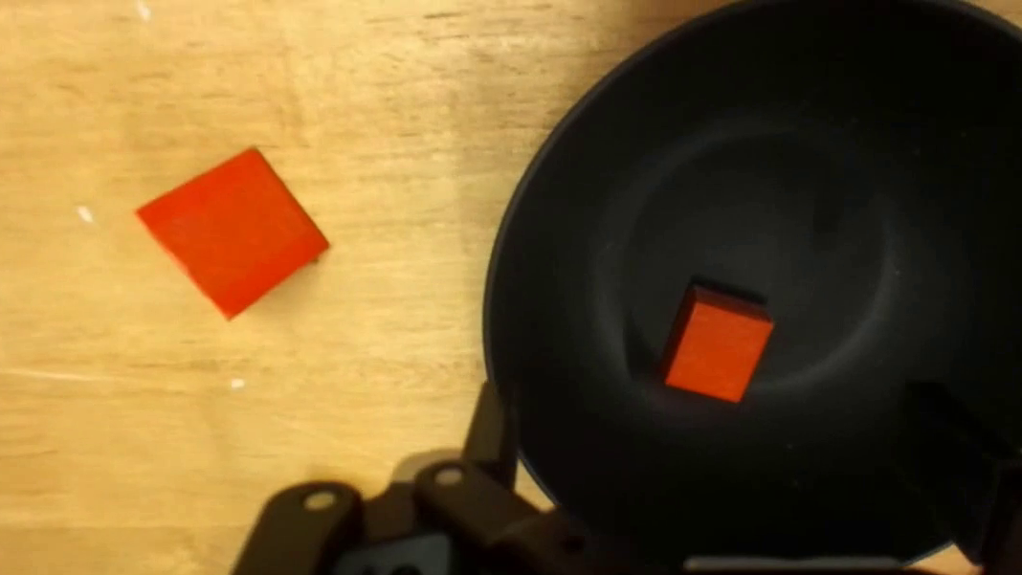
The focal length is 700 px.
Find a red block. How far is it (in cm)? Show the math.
Location: (721, 345)
Edge pixels: (699, 394), (734, 295)
Span in pixels = √((734 − 699)² + (394 − 295)²) = 105 px
Actual span ≈ 3.6 cm
Distance = focal length × actual span ÷ span in pixels = 700 × 3.6 ÷ 105 = 24.0 cm
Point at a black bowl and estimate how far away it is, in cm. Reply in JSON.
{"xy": [1014, 229], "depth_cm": 21.1}
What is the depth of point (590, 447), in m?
0.23
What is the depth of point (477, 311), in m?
0.26
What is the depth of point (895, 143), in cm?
21.6
